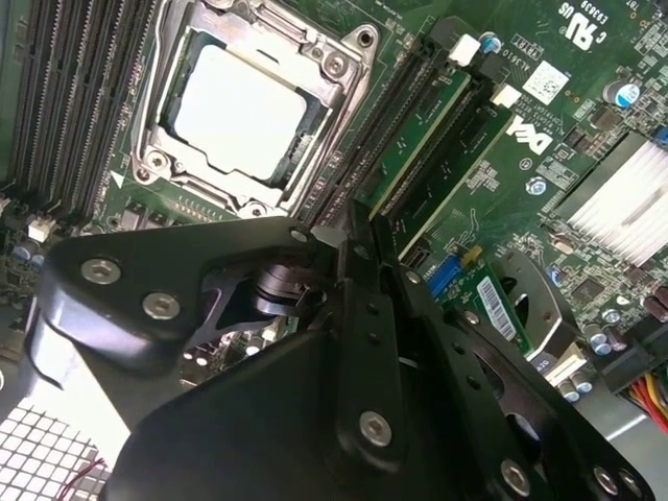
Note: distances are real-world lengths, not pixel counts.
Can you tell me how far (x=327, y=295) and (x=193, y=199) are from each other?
9.9 cm

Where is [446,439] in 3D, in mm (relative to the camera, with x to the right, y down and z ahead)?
(21, 36, 76)

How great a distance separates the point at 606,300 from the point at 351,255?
156 mm

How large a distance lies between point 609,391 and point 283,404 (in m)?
0.230

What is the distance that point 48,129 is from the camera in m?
0.171

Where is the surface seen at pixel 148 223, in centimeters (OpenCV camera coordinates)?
(-8.4, -1.1, 18.8)

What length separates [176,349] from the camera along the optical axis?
7.2cm

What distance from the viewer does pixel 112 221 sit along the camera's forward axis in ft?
0.642

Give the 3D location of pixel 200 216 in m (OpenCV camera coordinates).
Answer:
(-0.061, -0.014, 0.192)

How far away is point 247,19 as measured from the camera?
0.144m

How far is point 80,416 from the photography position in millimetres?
73

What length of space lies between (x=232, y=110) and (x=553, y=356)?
0.144m

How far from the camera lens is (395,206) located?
18.1 centimetres

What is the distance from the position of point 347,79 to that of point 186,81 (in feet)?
0.199

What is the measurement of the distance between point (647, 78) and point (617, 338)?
0.125 meters

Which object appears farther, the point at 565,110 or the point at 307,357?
the point at 565,110

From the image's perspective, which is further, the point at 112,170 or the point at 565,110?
the point at 112,170

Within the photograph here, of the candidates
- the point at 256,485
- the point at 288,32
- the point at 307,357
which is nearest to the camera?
the point at 256,485

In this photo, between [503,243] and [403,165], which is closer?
[403,165]

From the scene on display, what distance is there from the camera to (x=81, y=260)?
74 mm

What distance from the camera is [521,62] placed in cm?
15.2

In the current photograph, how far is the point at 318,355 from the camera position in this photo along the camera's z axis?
0.084 meters

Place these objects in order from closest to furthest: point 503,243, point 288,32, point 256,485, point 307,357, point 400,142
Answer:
point 256,485, point 307,357, point 288,32, point 400,142, point 503,243
